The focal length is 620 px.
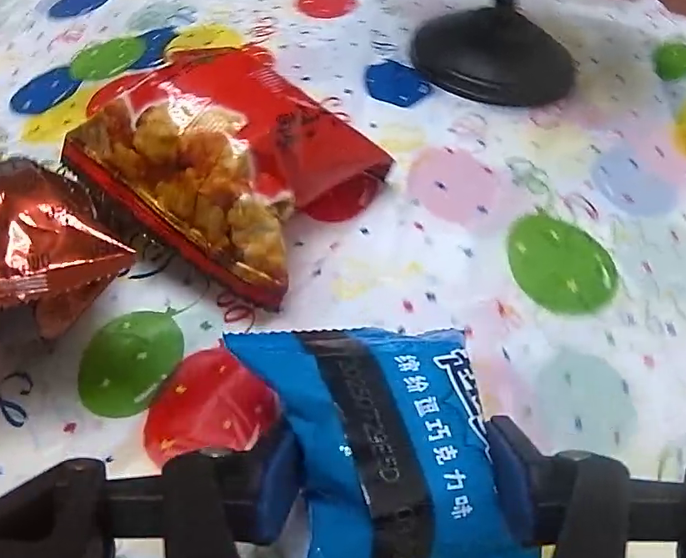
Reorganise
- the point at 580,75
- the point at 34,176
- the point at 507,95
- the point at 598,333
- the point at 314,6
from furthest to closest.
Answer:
the point at 314,6 > the point at 580,75 > the point at 507,95 > the point at 598,333 > the point at 34,176

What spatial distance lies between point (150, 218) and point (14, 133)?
140mm

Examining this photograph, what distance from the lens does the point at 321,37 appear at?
0.344 m

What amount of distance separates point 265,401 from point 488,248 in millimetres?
106

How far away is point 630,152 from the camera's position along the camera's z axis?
11.02 inches

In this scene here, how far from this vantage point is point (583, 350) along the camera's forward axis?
7.94 inches

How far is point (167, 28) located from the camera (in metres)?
0.352

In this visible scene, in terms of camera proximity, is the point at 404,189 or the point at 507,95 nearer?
the point at 404,189

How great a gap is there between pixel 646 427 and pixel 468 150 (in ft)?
0.488

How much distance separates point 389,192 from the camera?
0.253m

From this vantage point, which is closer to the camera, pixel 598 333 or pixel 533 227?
pixel 598 333

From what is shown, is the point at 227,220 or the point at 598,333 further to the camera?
the point at 598,333

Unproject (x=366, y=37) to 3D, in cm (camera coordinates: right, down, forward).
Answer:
(1.2, -14.0, 34.3)

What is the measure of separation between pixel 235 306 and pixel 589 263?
5.31 inches

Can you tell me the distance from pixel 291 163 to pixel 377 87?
0.129 metres

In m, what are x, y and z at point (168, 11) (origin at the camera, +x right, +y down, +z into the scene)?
(-0.116, -0.173, 0.369)

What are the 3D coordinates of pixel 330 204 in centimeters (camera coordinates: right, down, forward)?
(-0.5, -2.9, 24.6)

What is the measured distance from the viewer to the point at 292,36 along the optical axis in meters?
0.346

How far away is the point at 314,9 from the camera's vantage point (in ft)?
1.216

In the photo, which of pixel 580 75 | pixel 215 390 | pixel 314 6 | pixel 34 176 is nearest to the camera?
pixel 34 176

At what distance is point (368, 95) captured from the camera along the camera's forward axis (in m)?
0.302

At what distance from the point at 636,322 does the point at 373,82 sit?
17.9 centimetres

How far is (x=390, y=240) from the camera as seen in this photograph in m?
0.234
